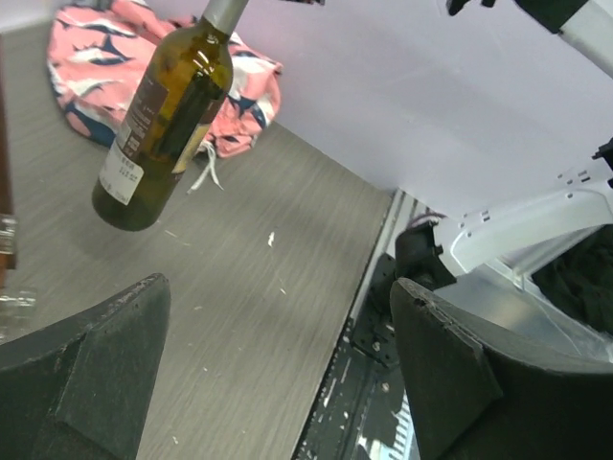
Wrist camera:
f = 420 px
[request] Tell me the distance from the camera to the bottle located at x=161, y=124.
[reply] 359 mm
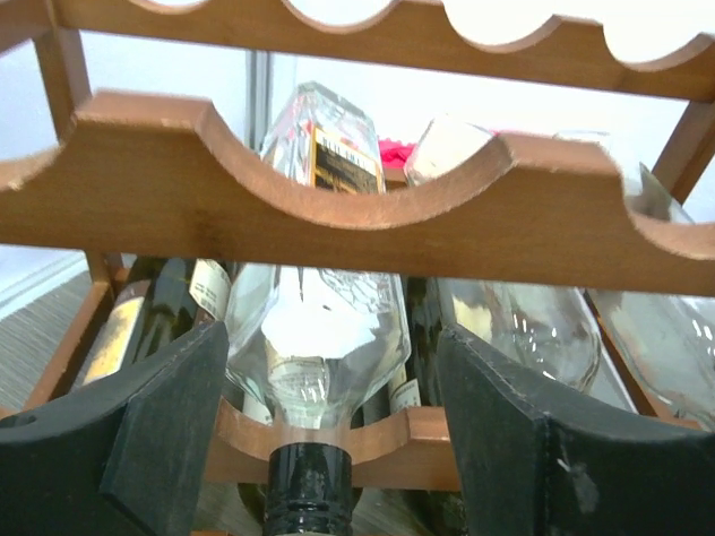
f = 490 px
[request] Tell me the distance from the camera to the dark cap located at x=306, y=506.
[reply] 149 mm
